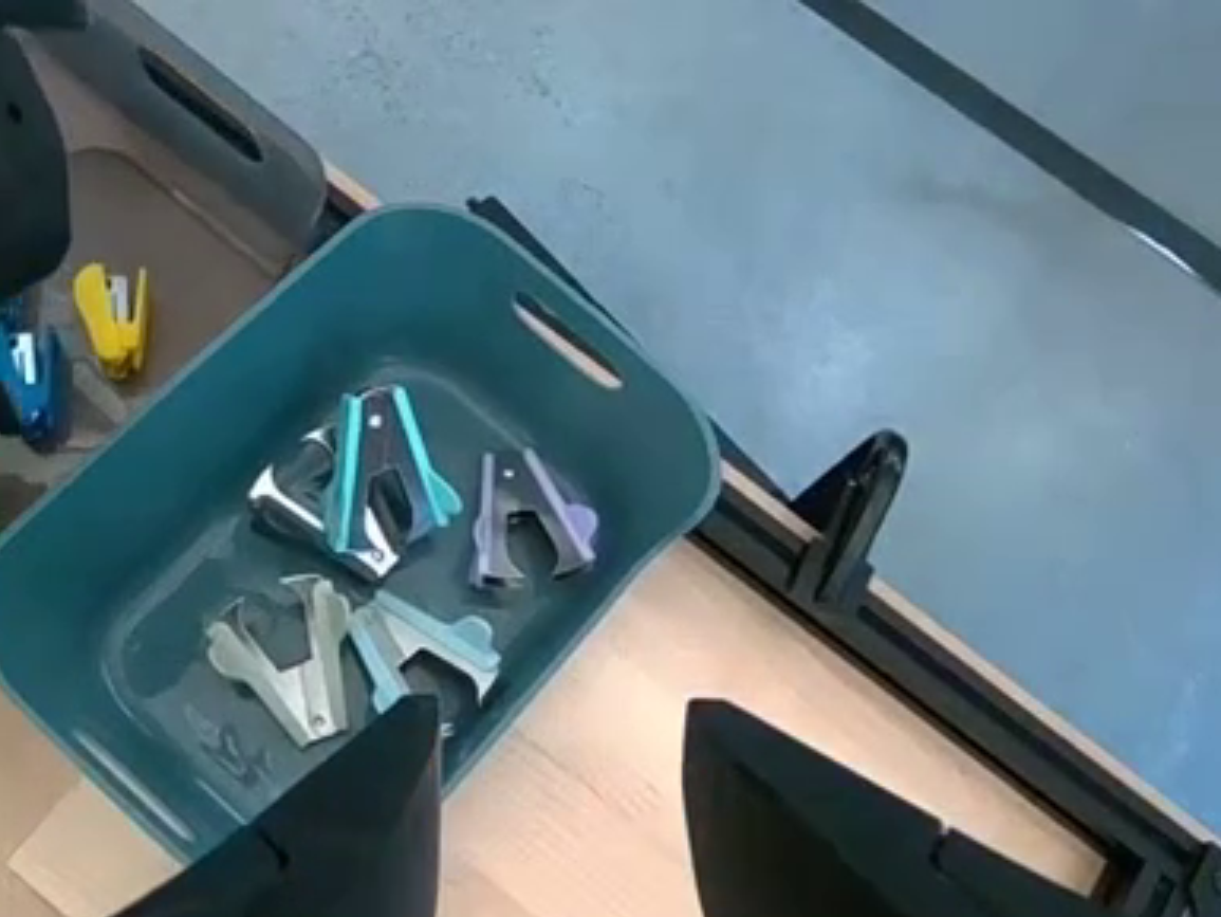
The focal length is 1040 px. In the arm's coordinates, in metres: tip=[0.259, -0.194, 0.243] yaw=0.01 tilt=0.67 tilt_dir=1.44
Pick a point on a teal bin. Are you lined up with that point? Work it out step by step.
Teal bin: pixel (420, 306)
Spot straight below the gripper: (421, 842)
Error right in the image ≈ -0.005 m
Error up in the image ≈ 0.181 m
Image right, in the arm's axes = (cos(yaw), sin(yaw)) = (cos(0.01), sin(0.01)) = (1.000, 0.010)
Image up, in the arm's axes = (-sin(yaw), cos(yaw)) = (-0.010, 1.000)
Move = error right · image right + error up · image up = -0.005 · (1.000, 0.010) + 0.181 · (-0.010, 1.000) = (-0.007, 0.181) m
Goal = tip + move = (0.259, -0.194) + (-0.007, 0.181) = (0.252, -0.013) m
Length of the move = √((-0.007)² + 0.181²) = 0.181 m
Lined up (within 0.02 m)? 0.181 ≥ 0.02, so no
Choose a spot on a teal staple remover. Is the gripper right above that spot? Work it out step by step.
Teal staple remover: pixel (385, 480)
Spot straight below the gripper: (421, 842)
Error right in the image ≈ -0.016 m
Error up in the image ≈ 0.121 m
Image right, in the arm's axes = (cos(yaw), sin(yaw)) = (cos(0.01), sin(0.01)) = (1.000, 0.010)
Image up, in the arm's axes = (-sin(yaw), cos(yaw)) = (-0.010, 1.000)
Move = error right · image right + error up · image up = -0.016 · (1.000, 0.010) + 0.121 · (-0.010, 1.000) = (-0.017, 0.121) m
Goal = tip + move = (0.259, -0.194) + (-0.017, 0.121) = (0.242, -0.073) m
Length of the move = √((-0.017)² + 0.121²) = 0.122 m
Lined up (within 0.02 m)? 0.122 ≥ 0.02, so no
